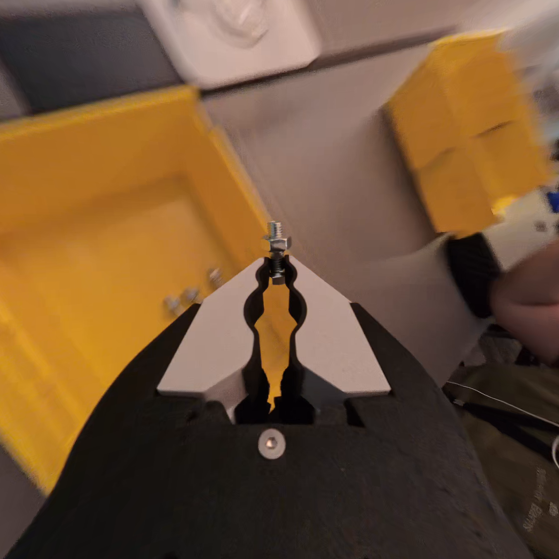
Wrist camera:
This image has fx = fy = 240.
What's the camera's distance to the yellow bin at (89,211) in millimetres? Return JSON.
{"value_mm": 243}
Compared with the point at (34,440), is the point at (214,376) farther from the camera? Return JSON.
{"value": false}
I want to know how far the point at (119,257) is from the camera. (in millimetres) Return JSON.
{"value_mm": 250}
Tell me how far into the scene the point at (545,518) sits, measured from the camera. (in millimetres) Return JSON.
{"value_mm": 243}
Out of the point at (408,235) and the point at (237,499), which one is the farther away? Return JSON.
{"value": "point at (408,235)"}
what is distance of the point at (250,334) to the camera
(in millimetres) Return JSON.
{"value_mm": 81}
